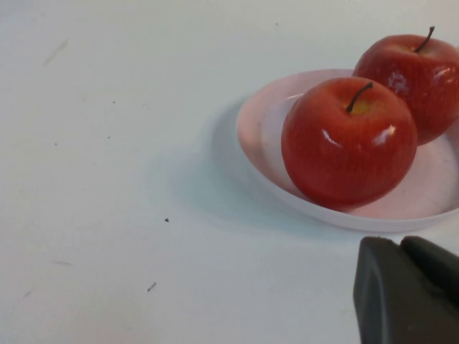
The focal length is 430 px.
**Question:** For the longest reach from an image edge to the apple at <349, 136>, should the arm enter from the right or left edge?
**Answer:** left

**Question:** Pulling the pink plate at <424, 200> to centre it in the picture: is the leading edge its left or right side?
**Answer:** left

